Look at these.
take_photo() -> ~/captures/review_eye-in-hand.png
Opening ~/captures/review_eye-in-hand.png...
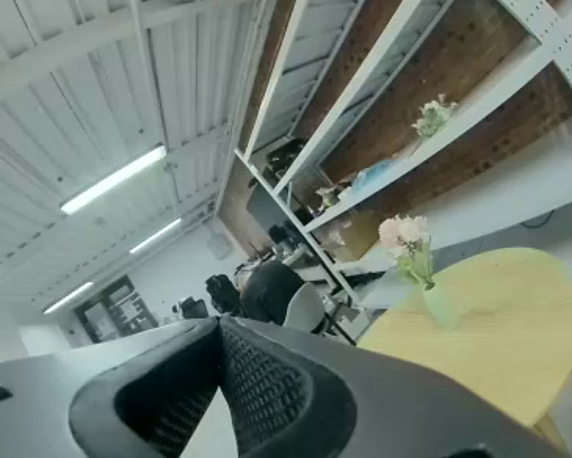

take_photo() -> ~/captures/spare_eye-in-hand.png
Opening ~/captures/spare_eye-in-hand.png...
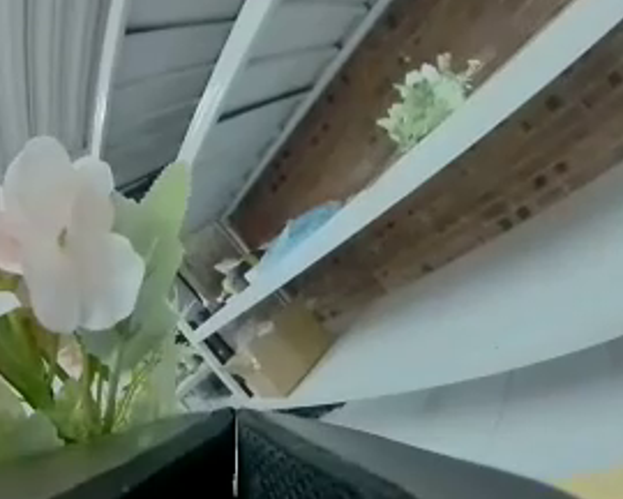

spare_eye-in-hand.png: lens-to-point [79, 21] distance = 1.60 meters.
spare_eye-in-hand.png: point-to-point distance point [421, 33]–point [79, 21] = 1.96 meters.
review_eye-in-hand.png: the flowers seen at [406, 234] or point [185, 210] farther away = Point [185, 210].
